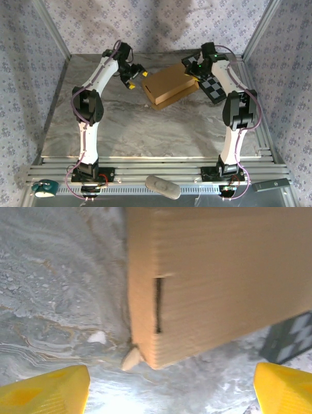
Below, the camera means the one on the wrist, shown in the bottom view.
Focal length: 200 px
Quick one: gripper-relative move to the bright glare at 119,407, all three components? 77 mm to the left, 216 mm down, 140 mm forward
